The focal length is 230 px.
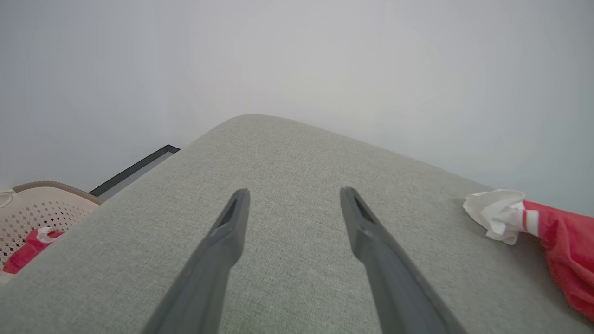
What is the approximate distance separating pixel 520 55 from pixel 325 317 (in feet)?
1.868

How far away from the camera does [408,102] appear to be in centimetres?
50.3

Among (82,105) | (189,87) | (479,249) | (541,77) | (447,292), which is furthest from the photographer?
(189,87)

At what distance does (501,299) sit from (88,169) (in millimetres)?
821

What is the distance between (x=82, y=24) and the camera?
17.69 inches

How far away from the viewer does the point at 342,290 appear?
18.7 cm

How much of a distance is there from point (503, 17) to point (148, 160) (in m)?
0.969

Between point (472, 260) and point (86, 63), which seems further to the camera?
point (86, 63)

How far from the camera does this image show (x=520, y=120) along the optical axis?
0.465 meters

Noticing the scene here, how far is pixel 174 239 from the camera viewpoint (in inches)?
7.94

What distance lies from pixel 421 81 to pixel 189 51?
558mm

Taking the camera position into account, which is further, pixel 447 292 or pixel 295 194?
pixel 295 194

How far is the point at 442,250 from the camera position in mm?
232

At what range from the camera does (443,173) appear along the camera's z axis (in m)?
0.365

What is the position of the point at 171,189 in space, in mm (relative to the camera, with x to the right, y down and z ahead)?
(-136, 32, 249)

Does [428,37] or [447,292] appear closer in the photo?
[447,292]

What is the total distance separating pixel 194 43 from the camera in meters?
0.564

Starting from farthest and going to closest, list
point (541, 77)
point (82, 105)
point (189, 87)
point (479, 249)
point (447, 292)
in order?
point (189, 87)
point (82, 105)
point (541, 77)
point (479, 249)
point (447, 292)

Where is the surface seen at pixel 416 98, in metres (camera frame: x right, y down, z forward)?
(0.263, -0.136, 0.496)

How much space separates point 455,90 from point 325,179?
1.262 ft

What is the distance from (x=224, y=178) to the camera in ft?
0.892

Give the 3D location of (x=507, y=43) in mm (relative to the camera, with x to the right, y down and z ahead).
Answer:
(398, -220, 407)
